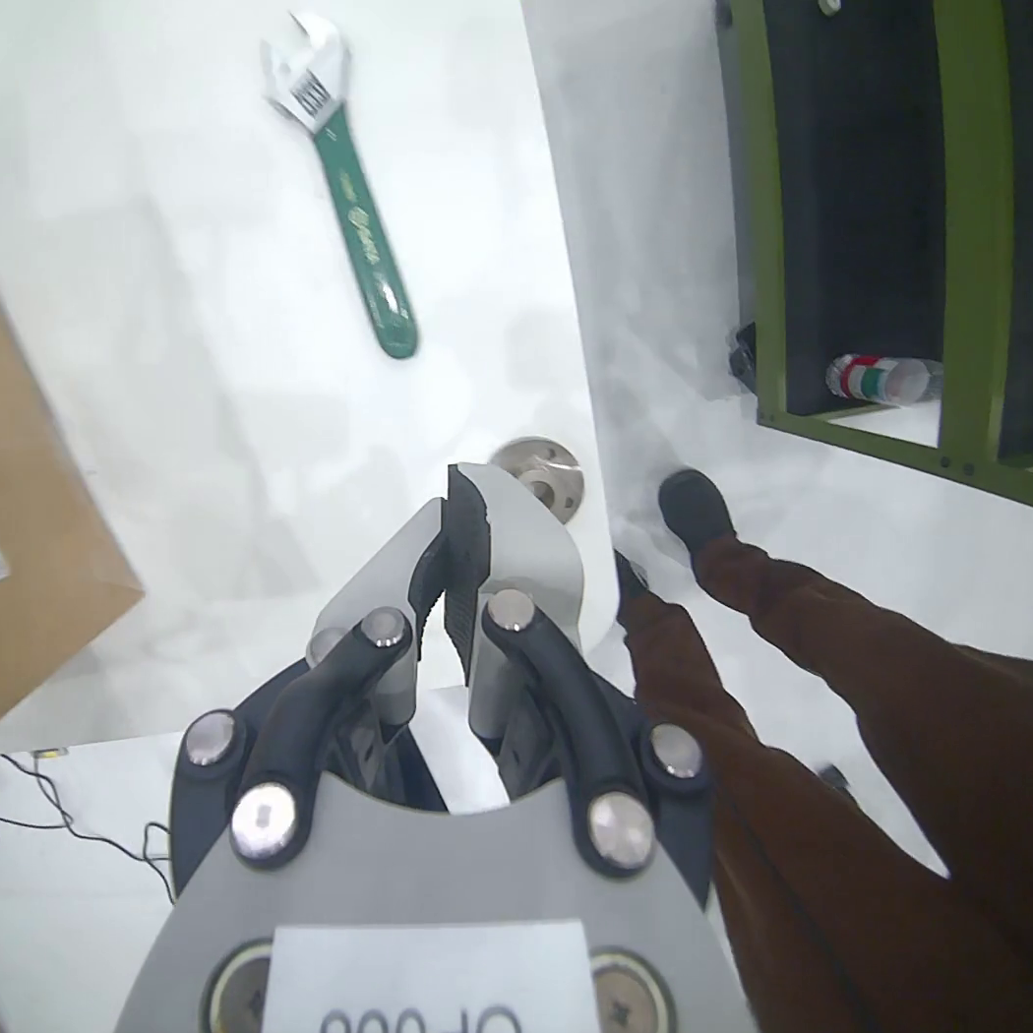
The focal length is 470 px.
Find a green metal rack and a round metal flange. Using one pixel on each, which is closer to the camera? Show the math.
Green metal rack: pixel (827, 246), depth: about 63.6 cm
Round metal flange: pixel (541, 475), depth: about 24.0 cm
Comparison: 24.0 < 63.6
Closer to the camera: round metal flange
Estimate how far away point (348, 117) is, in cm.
20.8
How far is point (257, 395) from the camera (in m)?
0.26
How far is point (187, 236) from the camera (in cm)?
22.9
